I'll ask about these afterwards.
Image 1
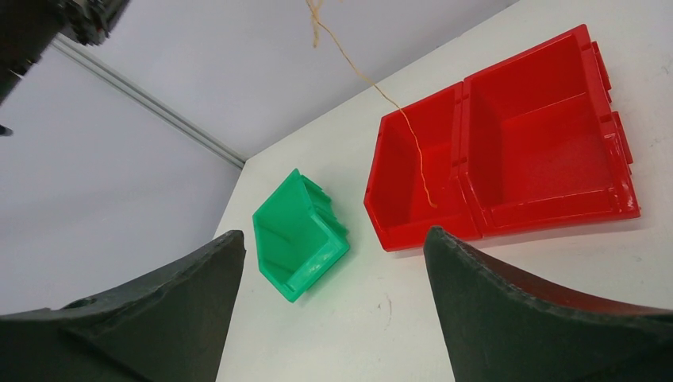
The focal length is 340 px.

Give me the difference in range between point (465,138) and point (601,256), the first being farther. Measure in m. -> 0.066
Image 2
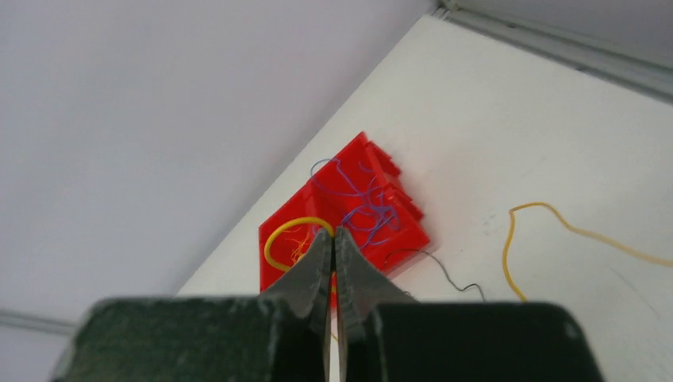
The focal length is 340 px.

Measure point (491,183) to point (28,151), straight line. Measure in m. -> 0.811
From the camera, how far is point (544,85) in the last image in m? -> 0.399
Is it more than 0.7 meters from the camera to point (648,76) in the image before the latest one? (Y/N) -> N
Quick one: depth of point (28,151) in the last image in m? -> 0.647
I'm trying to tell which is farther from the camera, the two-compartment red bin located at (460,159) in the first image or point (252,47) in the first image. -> point (252,47) in the first image
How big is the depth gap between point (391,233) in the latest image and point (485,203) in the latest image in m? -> 0.073
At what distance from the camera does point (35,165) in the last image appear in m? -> 0.666
